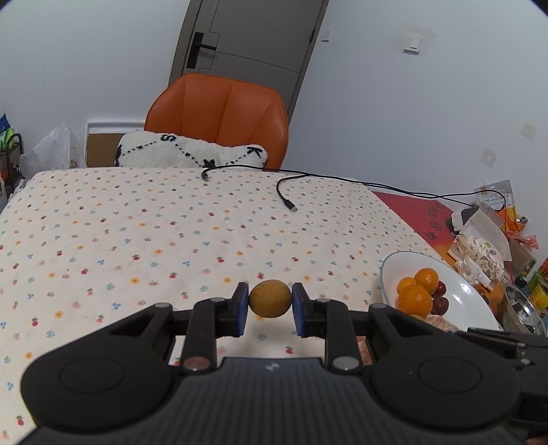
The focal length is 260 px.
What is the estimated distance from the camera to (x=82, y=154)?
1132 millimetres

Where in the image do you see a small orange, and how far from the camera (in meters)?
(270, 299), 0.145 meters

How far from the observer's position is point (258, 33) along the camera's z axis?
125.3cm

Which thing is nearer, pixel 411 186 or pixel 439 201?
pixel 439 201

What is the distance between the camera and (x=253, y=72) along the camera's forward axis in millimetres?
1414

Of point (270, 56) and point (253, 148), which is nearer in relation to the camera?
point (253, 148)

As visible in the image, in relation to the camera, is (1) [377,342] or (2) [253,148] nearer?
(1) [377,342]

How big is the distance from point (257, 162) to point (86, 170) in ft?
1.658

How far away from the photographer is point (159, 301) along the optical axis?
197 mm

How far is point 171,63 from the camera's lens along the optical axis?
118.2 cm

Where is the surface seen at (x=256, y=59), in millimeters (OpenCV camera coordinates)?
(-106, -1083, 1363)

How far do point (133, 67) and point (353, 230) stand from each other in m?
1.492

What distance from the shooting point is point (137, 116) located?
1286 millimetres

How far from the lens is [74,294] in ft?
0.545

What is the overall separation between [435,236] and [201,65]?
1.486 meters

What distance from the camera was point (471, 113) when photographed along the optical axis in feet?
2.173

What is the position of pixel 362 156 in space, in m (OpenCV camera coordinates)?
(0.452, -0.363, 1.188)

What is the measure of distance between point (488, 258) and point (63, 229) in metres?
0.691
